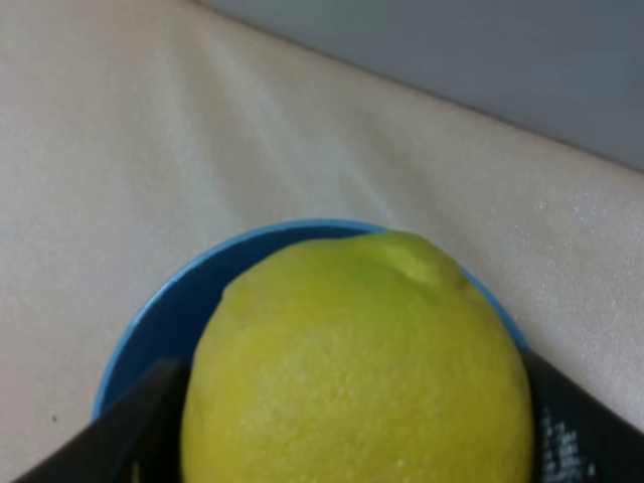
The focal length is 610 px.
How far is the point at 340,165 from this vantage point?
0.22 metres

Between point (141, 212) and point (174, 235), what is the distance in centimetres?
1.5

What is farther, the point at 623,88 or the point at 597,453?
the point at 623,88

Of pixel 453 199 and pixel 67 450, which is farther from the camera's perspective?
pixel 453 199

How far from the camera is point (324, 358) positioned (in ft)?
0.28

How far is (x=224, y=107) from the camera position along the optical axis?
22.7 cm

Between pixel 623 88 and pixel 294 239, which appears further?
pixel 623 88

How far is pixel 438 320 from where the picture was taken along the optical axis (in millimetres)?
91

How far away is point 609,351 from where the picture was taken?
0.654ft

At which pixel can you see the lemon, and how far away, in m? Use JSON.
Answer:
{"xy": [357, 363], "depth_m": 0.085}

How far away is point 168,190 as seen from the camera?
0.22m

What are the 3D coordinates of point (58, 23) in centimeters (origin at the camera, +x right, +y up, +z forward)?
(-10.3, 8.5, 24.0)

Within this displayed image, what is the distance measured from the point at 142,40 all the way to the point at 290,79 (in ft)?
0.20

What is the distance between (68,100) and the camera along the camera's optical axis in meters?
0.23

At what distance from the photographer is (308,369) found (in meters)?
0.09

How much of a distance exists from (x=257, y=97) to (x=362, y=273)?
0.482ft

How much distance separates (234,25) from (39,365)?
141 mm

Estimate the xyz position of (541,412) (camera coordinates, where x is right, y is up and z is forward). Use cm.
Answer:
(3.9, -3.0, 11.1)
